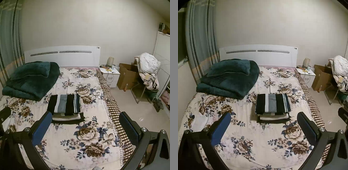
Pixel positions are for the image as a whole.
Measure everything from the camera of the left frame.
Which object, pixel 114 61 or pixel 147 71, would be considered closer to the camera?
pixel 147 71

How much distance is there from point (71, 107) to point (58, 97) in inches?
7.07

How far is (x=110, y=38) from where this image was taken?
4.891ft

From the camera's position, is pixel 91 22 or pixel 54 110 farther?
pixel 91 22

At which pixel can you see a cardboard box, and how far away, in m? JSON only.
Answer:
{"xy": [126, 77], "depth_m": 1.671}

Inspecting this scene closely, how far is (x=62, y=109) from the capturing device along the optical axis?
1.958ft

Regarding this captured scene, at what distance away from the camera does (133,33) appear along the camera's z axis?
140.1cm

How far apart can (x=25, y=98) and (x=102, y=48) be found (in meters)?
1.709

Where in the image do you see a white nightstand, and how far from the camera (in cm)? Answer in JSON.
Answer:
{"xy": [110, 75], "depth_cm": 162.9}

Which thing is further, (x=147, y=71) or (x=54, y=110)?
(x=147, y=71)

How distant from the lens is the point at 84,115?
0.743 m

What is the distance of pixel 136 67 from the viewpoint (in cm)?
188.5

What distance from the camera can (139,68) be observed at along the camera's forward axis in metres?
1.388

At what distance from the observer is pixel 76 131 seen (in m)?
0.597

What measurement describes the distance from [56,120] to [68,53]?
133.0cm

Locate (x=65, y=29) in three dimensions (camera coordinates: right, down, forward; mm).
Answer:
(-386, -1125, 1295)

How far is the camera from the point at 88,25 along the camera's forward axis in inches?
51.30

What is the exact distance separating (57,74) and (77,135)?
38.95 inches

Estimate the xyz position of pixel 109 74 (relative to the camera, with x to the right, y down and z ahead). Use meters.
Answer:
(0.501, -0.219, 1.615)
